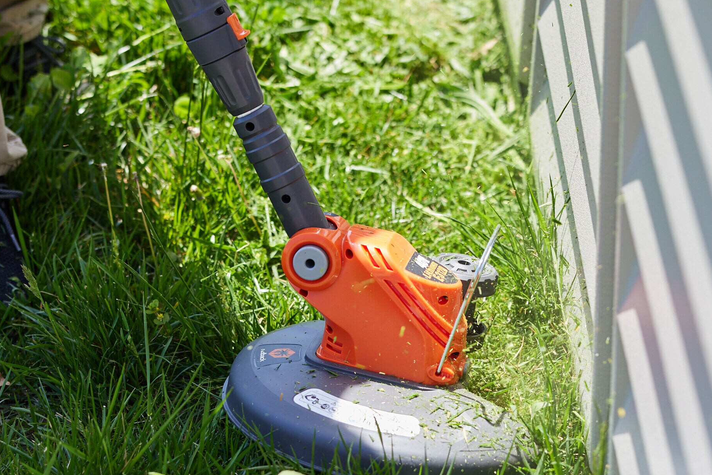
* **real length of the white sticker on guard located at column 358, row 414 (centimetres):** 10.1
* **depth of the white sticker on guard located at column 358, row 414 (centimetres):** 116.0
